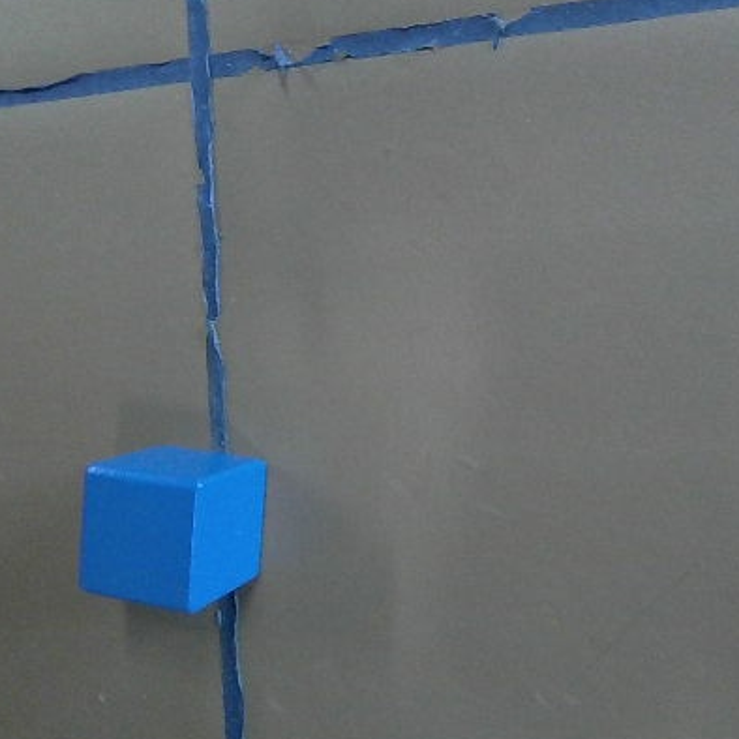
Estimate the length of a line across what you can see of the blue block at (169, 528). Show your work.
True span ≈ 6.8 cm
Edge pixels: (82, 523), (262, 534)
Span in pixels = sqrt((262 - 82)^2 + (534 - 523)^2) = 180 px
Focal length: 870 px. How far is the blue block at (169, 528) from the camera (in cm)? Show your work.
Depth = focal length * true span / span in pixels = 870 * 6.8 / 180 = 32.9 cm
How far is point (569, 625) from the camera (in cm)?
32.7
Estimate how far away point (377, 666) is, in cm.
34.8
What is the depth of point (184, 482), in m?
0.313
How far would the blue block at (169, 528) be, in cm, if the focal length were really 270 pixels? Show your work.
Depth = focal length * true span / span in pixels = 270 * 6.8 / 180 = 10.2 cm
